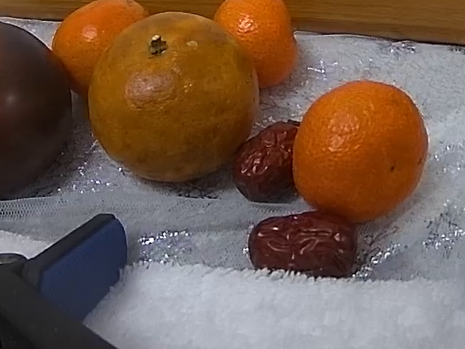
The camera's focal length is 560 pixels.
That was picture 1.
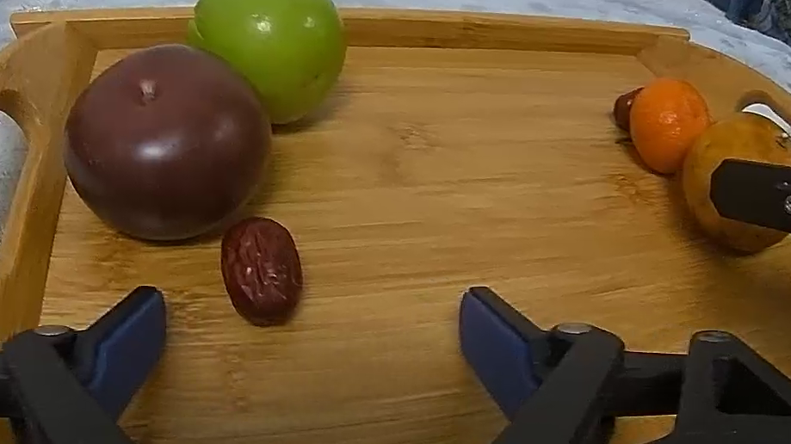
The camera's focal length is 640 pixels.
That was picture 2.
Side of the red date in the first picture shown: right.
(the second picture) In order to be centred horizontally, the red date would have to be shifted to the right.
